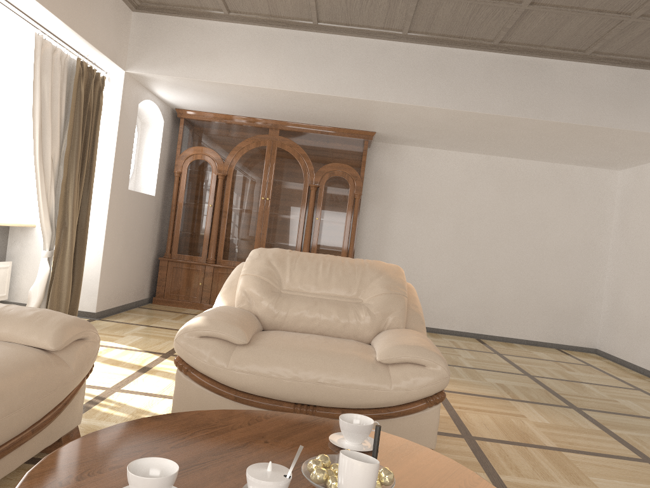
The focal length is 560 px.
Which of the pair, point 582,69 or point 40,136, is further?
point 582,69

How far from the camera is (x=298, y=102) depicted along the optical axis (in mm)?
5556

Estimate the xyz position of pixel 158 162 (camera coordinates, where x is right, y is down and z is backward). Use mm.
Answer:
(-1895, -928, -6403)

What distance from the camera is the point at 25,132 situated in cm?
522

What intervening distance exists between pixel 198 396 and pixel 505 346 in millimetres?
4901

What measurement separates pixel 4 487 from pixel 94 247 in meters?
3.50

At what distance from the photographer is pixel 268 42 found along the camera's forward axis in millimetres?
5147

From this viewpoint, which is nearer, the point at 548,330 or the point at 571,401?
the point at 571,401

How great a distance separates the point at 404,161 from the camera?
710 centimetres

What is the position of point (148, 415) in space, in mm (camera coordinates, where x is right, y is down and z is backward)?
(-883, 860, -2820)

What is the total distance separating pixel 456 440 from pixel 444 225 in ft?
14.2

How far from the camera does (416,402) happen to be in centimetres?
260

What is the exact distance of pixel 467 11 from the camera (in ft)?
14.5

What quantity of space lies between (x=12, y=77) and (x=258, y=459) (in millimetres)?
4970

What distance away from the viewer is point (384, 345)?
2.69 meters

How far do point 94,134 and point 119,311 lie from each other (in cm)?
183

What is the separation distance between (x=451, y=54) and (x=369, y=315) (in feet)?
9.97

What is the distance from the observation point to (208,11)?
16.5ft

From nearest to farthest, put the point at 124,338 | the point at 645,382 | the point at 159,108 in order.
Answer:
the point at 124,338 < the point at 645,382 < the point at 159,108

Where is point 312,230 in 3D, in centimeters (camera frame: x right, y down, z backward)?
(-15, -16, -664)

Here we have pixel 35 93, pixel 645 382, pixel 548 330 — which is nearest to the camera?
pixel 35 93

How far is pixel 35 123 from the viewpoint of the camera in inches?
164

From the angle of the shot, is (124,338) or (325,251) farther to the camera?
(325,251)
